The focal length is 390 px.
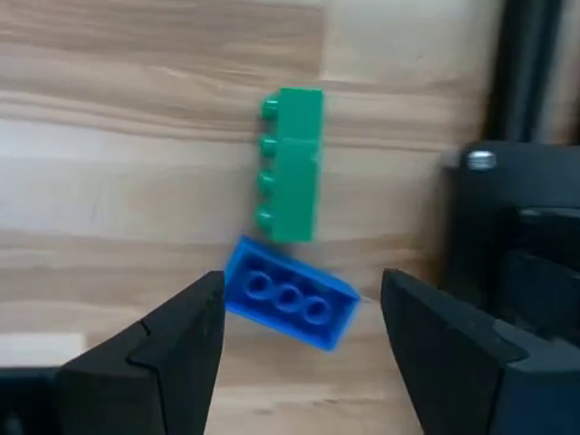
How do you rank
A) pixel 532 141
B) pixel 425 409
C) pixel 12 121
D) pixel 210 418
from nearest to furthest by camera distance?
pixel 425 409
pixel 12 121
pixel 532 141
pixel 210 418

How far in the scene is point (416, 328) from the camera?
8.6cm

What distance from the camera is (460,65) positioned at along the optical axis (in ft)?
0.65

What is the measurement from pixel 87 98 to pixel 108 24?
1.33 inches

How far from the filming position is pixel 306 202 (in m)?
0.17

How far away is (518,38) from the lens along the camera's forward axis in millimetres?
186

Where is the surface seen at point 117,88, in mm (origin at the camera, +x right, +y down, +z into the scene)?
(-79, -59, 174)

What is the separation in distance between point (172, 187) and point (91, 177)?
3.8 cm

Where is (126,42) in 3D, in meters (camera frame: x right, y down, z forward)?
(-0.074, -0.078, 0.171)

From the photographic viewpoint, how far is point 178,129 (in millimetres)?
183

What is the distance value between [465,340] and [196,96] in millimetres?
156

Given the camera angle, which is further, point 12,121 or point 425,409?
point 12,121

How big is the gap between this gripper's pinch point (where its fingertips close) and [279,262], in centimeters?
7.4

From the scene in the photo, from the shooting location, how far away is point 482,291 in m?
0.20

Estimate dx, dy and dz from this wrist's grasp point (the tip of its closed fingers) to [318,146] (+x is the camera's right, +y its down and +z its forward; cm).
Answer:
(0.6, -4.8, 5.2)

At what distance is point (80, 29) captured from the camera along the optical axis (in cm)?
16.7

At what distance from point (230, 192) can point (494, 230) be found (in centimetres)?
13.0

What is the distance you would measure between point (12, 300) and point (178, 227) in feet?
0.29

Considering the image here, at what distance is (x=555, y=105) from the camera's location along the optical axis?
20.9 cm

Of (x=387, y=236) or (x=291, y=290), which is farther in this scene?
(x=387, y=236)

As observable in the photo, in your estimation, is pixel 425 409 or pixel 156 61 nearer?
pixel 425 409

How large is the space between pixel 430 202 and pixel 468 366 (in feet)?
0.50

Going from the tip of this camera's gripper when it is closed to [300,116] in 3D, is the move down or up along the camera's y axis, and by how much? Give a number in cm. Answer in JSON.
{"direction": "up", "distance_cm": 5.9}

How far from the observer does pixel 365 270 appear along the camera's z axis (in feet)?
0.70

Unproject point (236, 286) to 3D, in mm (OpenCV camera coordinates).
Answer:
(-26, 33, 184)

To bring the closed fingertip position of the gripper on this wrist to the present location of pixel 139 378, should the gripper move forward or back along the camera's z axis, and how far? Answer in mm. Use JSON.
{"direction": "back", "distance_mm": 56}

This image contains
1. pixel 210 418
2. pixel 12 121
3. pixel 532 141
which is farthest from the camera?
pixel 210 418
